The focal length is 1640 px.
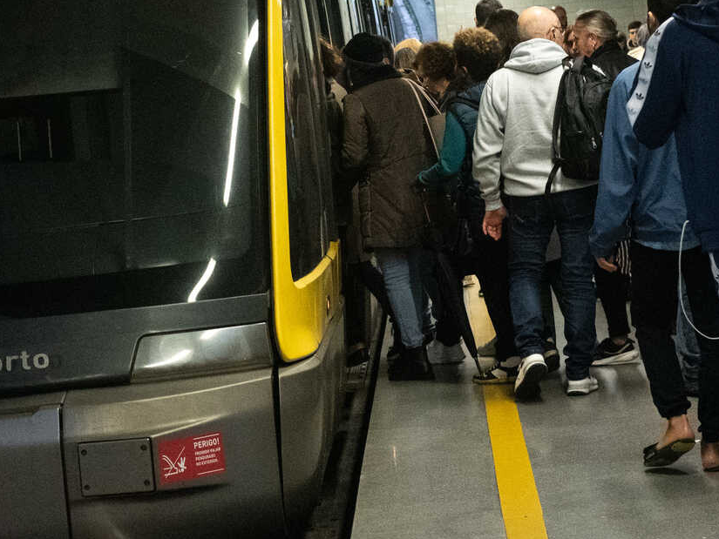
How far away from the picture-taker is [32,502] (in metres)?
4.82

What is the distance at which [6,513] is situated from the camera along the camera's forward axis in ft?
15.8

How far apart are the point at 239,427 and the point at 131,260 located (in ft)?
2.10

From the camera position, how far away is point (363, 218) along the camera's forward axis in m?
8.83

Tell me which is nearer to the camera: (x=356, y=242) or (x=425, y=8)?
(x=356, y=242)

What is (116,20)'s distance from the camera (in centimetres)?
533

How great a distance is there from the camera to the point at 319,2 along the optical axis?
8330mm

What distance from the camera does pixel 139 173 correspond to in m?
5.23

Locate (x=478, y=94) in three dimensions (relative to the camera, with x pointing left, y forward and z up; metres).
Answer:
(-0.65, 8.93, 0.95)

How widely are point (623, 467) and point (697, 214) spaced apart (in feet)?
5.92

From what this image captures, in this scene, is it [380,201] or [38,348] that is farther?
[380,201]

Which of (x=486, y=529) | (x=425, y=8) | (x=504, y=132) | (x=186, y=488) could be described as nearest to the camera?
(x=186, y=488)

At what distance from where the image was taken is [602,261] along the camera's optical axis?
6.36 m

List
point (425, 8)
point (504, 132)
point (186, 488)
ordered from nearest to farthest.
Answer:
point (186, 488), point (504, 132), point (425, 8)

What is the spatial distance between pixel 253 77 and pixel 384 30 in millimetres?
12883

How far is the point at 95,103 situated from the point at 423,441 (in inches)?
110

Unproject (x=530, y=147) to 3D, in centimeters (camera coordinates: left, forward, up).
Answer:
(-84, 810, 60)

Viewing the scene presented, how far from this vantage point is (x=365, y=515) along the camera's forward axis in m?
6.22

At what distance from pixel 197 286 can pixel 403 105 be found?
361 centimetres

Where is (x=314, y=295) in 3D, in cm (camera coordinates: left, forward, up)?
(16, 567, -9)

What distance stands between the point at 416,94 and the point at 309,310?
3276mm

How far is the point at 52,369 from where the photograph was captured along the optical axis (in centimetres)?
493
